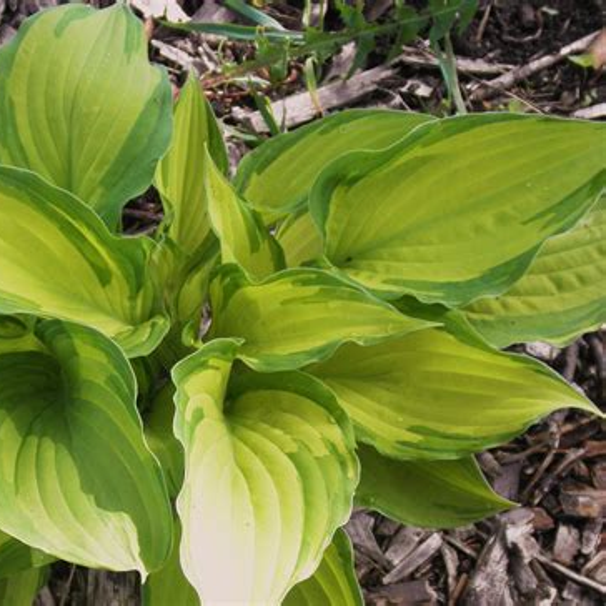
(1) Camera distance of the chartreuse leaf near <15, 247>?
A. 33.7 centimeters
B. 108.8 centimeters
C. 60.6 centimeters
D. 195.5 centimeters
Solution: C. 60.6 centimeters
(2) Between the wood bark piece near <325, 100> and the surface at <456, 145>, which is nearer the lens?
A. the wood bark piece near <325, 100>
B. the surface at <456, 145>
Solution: B. the surface at <456, 145>
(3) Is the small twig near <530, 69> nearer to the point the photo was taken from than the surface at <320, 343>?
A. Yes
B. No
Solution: B. No
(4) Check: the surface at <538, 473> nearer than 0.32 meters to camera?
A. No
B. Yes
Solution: A. No
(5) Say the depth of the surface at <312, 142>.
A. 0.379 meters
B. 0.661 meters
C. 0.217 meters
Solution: B. 0.661 meters
